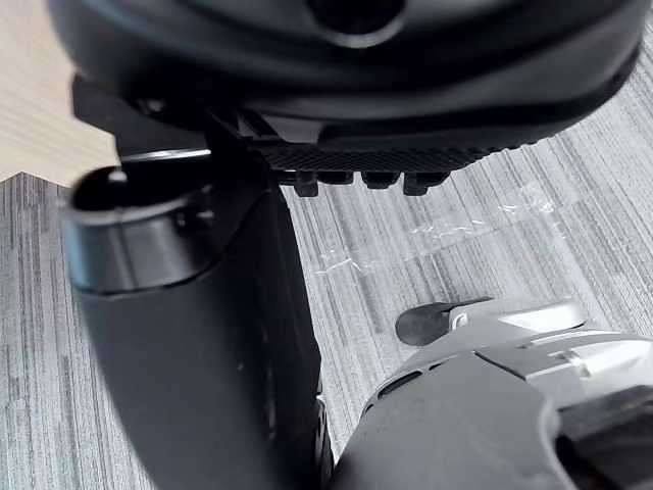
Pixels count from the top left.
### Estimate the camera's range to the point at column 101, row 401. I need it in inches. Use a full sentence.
In camera coordinates, the point at column 101, row 401 has a depth of 27.9 in.

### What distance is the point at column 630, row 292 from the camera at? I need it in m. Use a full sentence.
The camera is separated from the point at column 630, row 292 by 0.507 m.

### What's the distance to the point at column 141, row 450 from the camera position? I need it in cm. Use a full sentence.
The point at column 141, row 450 has a depth from the camera of 6.2 cm.

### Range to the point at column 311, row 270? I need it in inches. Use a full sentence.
The camera is separated from the point at column 311, row 270 by 25.3 in.

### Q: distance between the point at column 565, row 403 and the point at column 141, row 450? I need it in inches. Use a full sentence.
The distance separating the point at column 565, row 403 and the point at column 141, row 450 is roughly 6.4 in.

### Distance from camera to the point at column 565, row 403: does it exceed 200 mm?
nope

